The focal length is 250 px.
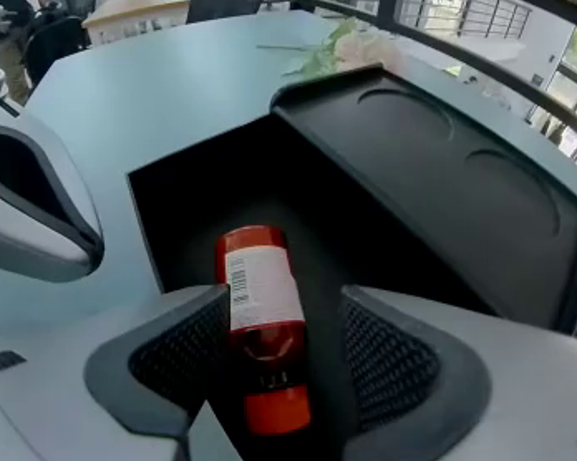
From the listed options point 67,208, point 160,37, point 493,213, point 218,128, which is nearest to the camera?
point 67,208

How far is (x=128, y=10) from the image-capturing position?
765mm

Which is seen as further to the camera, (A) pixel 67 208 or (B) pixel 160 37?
(B) pixel 160 37

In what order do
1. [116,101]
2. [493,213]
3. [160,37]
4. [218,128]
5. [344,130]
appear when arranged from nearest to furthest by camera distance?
1. [493,213]
2. [344,130]
3. [218,128]
4. [116,101]
5. [160,37]

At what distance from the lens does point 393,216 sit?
134mm

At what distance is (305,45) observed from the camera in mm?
422

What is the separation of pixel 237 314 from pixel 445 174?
0.489 feet

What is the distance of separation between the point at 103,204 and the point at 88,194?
11.3 cm

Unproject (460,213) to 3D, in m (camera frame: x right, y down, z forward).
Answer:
(0.101, -0.006, 0.132)

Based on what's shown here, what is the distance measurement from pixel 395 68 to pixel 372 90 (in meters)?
0.180

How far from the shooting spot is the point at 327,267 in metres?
0.190

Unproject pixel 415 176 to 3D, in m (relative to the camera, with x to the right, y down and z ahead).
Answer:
(0.080, -0.031, 0.145)

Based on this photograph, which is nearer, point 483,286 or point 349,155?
point 483,286

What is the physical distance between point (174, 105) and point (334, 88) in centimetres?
23.5

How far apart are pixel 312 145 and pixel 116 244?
0.594 feet

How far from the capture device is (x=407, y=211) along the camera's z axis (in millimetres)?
133

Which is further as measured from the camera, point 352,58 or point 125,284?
point 352,58

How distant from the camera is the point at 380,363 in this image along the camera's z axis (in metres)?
0.089

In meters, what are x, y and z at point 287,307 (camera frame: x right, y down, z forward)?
(0.000, 0.039, 0.128)

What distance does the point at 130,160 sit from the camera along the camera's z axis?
24.5cm

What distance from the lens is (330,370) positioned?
0.157m

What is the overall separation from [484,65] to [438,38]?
0.136m

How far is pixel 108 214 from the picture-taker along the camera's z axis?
0.208 m
